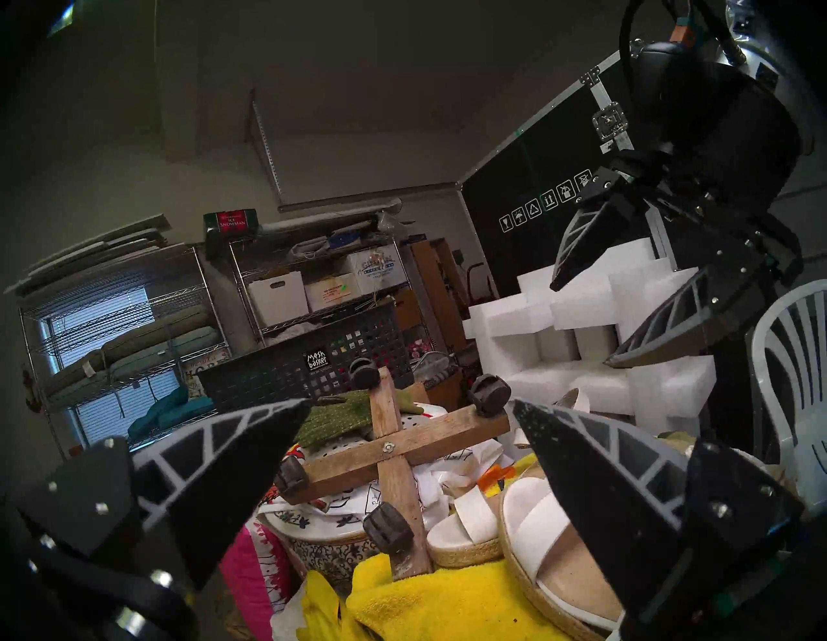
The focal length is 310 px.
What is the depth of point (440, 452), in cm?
41.5
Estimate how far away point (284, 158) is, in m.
2.475
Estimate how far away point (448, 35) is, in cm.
218.9
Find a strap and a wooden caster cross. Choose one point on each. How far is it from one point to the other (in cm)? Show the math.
Strap: at (472, 508), depth ≈ 30.8 cm
Wooden caster cross: at (394, 526), depth ≈ 29.0 cm
Gap in the image plane ≈ 8.0 cm
Depth gap = 30.8 − 29.0 = 1.8 cm
Total distance = √(gap in the image plane² + depth gap²) = √(8.0² + 1.8²) = 8.2 cm
